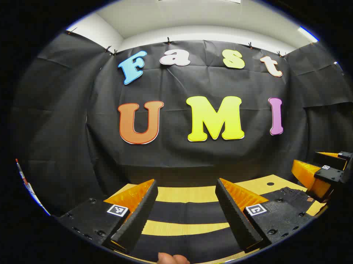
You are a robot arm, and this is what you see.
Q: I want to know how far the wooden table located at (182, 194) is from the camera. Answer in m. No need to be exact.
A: 0.58 m
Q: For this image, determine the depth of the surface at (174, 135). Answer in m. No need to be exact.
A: 0.75 m
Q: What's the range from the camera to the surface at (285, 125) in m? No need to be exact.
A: 0.67 m
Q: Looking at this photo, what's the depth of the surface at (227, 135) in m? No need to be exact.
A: 0.71 m
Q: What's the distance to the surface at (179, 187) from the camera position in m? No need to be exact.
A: 0.73 m
